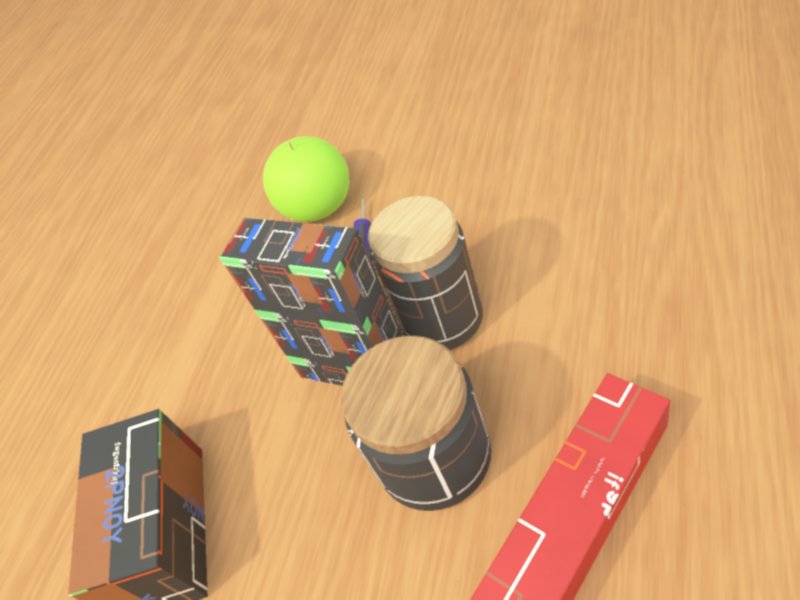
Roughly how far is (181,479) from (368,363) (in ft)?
0.590

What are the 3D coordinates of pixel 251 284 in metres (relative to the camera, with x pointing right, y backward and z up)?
(-0.104, -0.501, 0.011)

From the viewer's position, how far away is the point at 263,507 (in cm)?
54.4

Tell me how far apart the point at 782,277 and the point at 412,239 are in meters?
0.293

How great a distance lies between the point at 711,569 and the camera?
1.454 ft

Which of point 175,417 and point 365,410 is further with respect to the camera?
point 175,417

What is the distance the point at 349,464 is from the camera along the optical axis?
0.548 metres

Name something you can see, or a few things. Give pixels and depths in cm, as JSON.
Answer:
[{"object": "box", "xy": [139, 513], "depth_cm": 48.2}]

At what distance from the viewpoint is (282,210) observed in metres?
0.690

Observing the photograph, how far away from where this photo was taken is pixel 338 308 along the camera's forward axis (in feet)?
1.600

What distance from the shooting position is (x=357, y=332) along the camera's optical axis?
50.7 cm

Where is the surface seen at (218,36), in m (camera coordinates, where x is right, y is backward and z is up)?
(-0.255, -1.002, 0.370)

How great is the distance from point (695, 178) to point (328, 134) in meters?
0.392

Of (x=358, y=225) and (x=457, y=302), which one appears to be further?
(x=358, y=225)

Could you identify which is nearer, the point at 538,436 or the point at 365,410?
the point at 365,410

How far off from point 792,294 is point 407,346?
0.305m

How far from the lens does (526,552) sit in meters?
0.438

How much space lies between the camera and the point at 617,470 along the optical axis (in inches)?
17.90
